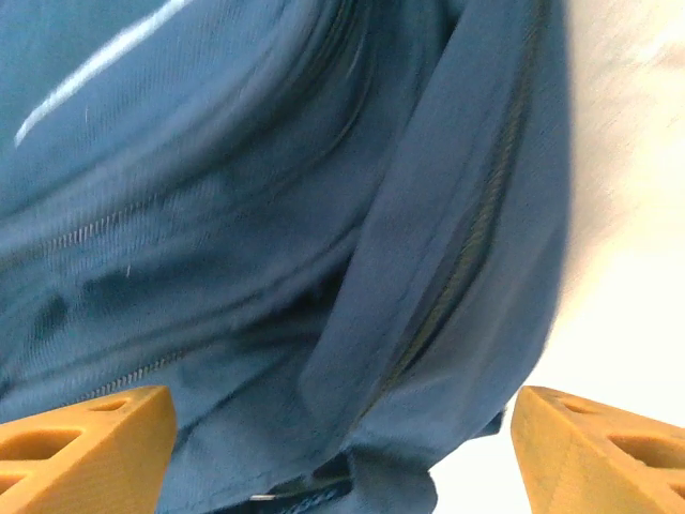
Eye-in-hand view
Under 10 centimeters from the camera, the point at (143, 379)? True or false?
False

How much extra depth does the point at (592, 350) have over the point at (531, 398)? Use centimeters.
About 5.4 centimeters

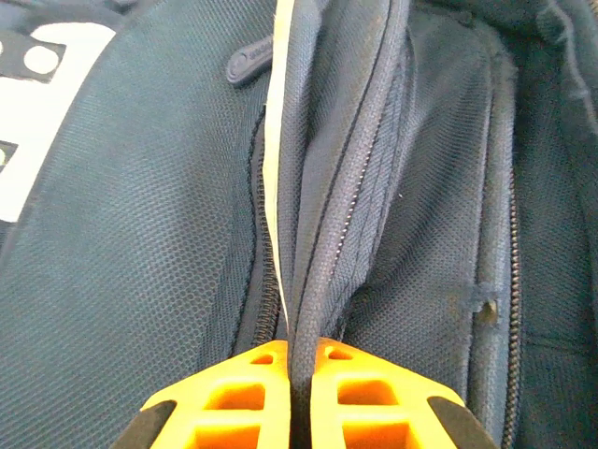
Under 8.4 centimeters from the camera, the point at (113, 270)? True or false?
False

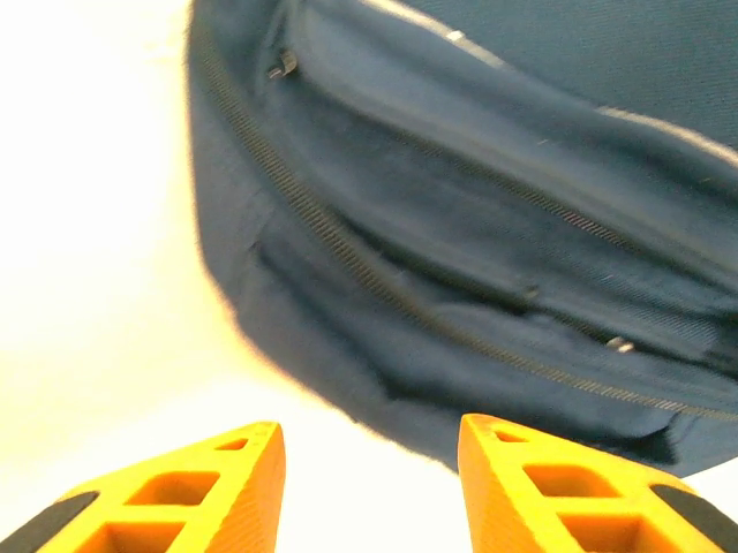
Under 44 centimeters from the camera, the point at (202, 119)? True or false?
True

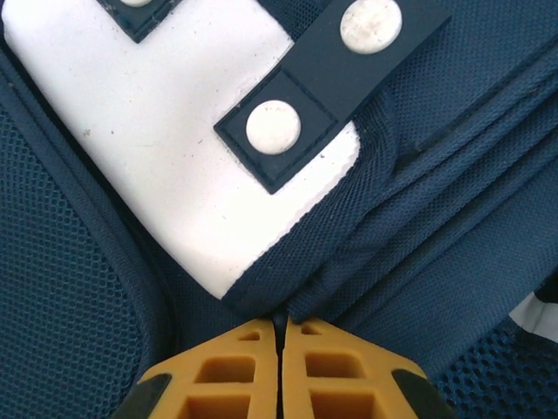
Under 18 centimeters from the camera, the point at (430, 154)? True or false?
True

